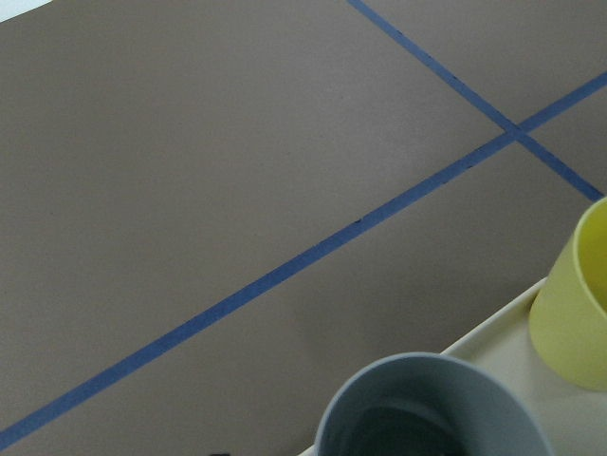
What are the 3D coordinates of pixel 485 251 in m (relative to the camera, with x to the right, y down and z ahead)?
(0.111, 0.013, 0.270)

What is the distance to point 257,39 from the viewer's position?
390mm

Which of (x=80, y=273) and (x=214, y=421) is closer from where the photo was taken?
(x=214, y=421)

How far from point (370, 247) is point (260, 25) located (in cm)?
24.5

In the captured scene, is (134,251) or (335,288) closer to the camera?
(335,288)

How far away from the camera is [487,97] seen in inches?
13.10

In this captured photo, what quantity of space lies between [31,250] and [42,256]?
0.035ft

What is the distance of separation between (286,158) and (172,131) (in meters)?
0.096

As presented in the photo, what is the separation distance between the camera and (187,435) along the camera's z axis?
0.760ft

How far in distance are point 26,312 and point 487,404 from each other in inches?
10.55

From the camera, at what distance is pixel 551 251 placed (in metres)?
0.266

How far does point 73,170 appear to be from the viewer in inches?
13.07

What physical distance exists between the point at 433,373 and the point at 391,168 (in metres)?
0.162

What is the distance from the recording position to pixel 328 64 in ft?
1.201

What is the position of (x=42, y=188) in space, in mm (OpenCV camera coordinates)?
(-193, -31, 325)

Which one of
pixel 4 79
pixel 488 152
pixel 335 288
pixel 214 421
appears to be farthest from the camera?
pixel 4 79

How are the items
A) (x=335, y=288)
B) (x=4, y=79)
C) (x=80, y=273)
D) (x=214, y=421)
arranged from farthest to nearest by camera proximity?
(x=4, y=79) > (x=80, y=273) > (x=335, y=288) > (x=214, y=421)

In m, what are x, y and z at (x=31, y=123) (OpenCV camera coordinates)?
(-0.224, -0.088, 0.361)

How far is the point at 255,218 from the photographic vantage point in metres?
0.296

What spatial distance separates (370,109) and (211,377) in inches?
8.71

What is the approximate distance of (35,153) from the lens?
34.4 centimetres

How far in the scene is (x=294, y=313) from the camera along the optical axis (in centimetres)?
26.0

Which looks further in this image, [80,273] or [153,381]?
[80,273]
